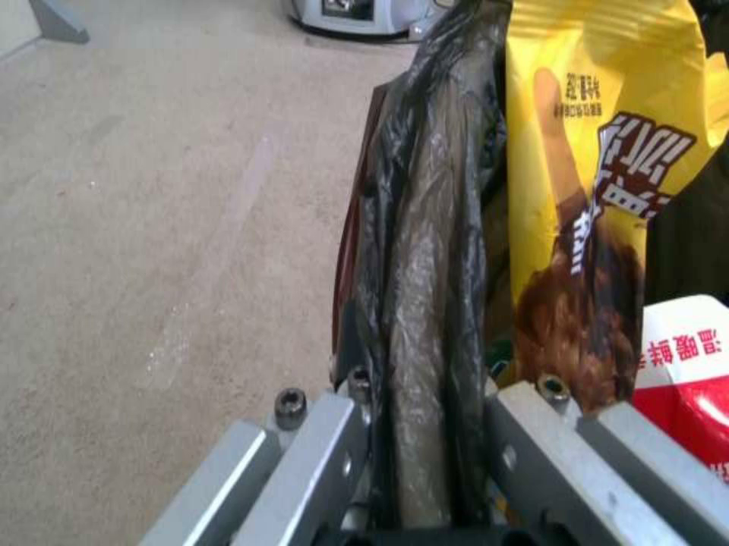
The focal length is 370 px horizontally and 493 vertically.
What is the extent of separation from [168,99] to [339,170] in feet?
1.384

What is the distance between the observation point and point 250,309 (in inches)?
20.21

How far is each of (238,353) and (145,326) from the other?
0.130 m

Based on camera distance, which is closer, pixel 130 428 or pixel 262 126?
pixel 130 428

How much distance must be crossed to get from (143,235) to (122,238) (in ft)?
0.097

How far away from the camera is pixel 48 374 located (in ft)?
1.420

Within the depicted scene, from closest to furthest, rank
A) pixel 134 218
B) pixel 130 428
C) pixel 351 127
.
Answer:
pixel 130 428
pixel 134 218
pixel 351 127

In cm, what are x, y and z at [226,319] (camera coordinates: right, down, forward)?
(-18.4, 4.4, 50.0)

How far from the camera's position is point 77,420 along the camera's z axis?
0.406 m

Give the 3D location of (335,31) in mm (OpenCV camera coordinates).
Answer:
(-80, -538, 1076)

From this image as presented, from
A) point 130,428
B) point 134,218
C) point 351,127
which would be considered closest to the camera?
point 130,428

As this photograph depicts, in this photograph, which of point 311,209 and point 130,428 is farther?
point 311,209

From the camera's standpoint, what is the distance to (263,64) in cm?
95.7

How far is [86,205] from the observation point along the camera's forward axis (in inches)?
23.61

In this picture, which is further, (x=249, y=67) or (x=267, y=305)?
(x=249, y=67)

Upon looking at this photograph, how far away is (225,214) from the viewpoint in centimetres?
61.9

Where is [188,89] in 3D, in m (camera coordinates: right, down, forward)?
(-0.402, -0.326, 0.851)

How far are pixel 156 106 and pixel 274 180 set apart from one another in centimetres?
33.8

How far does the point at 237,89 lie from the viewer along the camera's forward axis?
868 mm

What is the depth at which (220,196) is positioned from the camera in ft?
2.115

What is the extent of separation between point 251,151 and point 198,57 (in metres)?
0.379

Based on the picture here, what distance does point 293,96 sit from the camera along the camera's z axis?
0.874m

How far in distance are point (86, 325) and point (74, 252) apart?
0.122m
